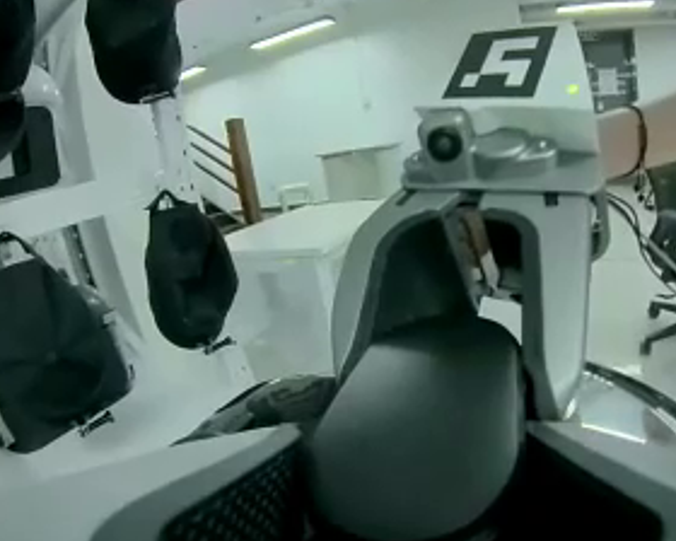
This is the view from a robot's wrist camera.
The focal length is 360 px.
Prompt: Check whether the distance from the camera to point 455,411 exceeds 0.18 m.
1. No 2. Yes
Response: 1. No

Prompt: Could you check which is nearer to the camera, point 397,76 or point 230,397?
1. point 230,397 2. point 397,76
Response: 1. point 230,397

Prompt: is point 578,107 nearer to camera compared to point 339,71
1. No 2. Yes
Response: 2. Yes

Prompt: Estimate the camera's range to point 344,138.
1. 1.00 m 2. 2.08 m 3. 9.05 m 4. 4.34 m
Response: 4. 4.34 m

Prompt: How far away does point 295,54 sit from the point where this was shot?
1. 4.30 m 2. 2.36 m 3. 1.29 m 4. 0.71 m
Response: 1. 4.30 m

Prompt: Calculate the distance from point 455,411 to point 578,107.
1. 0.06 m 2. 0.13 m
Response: 2. 0.13 m

